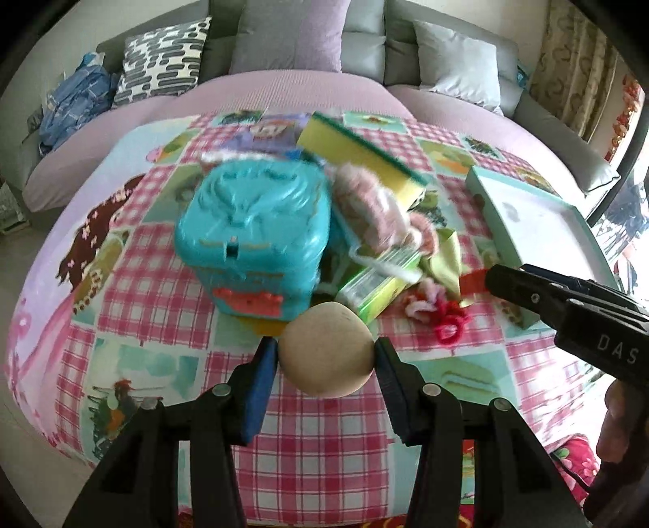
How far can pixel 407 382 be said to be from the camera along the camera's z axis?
82 millimetres

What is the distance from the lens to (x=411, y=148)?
1.128ft

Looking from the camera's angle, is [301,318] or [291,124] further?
[291,124]

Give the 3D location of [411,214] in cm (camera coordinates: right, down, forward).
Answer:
(6.3, -4.6, 16.5)

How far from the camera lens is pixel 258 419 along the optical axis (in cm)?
7.7

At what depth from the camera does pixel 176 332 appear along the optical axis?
16.4 cm

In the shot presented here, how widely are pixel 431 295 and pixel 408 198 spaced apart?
7.4 centimetres

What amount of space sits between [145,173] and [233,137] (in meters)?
0.219

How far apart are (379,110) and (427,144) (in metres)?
0.180

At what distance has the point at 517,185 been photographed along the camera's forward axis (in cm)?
28.4

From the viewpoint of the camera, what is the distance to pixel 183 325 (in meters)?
0.168

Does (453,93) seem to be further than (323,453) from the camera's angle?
Yes

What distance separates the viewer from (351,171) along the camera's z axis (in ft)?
0.422

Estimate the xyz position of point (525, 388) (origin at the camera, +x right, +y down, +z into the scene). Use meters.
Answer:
(0.174, 0.094, 0.146)

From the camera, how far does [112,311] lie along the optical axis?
0.163 m

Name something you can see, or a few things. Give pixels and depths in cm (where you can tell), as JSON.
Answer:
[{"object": "white tray", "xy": [544, 227]}, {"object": "green packet", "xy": [379, 284], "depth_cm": 14.5}, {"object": "beige egg-shaped sponge", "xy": [326, 349], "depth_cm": 11.4}, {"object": "counter", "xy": [324, 438], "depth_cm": 13.1}, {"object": "teal plastic case", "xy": [252, 231], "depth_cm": 11.0}, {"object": "yellow-green scrub sponge", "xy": [357, 150], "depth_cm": 14.8}]

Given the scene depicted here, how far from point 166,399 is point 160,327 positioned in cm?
5.8

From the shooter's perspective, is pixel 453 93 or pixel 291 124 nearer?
pixel 291 124
